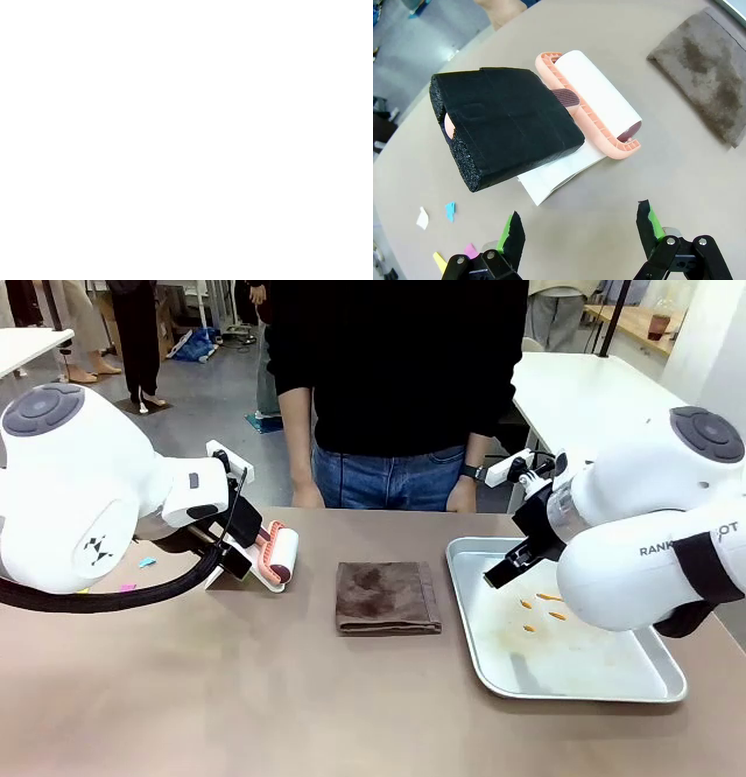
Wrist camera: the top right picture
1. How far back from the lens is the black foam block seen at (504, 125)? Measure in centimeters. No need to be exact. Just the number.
12
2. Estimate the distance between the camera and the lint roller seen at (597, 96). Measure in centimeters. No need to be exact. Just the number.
19
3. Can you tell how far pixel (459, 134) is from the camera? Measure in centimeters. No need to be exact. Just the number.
10
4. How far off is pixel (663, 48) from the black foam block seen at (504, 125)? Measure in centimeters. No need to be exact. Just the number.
23
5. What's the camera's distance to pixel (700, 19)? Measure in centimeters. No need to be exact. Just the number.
23
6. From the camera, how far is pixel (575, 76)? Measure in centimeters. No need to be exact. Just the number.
20
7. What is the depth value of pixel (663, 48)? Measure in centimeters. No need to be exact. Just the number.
23
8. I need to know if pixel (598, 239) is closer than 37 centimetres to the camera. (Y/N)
Y.
